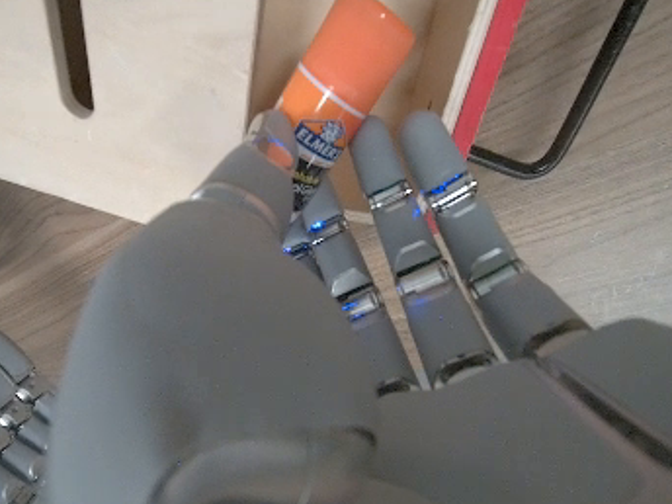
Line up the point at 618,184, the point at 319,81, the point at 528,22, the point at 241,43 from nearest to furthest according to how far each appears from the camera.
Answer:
the point at 319,81 < the point at 241,43 < the point at 528,22 < the point at 618,184

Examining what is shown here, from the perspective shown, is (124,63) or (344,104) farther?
(124,63)

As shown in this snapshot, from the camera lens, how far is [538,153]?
0.925 feet

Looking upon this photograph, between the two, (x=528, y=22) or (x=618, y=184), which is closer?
(x=528, y=22)

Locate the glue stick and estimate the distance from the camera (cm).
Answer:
(333, 81), 13.1 cm

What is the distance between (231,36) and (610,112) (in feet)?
0.706

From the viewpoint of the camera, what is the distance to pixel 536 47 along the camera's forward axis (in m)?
0.252

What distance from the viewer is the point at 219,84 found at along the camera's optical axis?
16.1 centimetres

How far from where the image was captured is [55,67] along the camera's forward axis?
16.2 centimetres

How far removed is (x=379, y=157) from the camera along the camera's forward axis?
14.0 centimetres

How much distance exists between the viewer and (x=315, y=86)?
132 mm

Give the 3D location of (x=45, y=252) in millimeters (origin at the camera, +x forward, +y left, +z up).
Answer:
(421, 308, -1)

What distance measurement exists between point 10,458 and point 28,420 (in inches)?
1.04

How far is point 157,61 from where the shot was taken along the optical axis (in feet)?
0.520

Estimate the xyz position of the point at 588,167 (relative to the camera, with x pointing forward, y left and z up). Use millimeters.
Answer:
(282, -146, 45)

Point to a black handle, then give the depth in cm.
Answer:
[606,61], 23.1 cm

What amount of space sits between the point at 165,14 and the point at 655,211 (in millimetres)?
291

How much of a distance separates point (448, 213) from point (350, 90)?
1.73 inches

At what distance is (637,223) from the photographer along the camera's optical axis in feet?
0.973
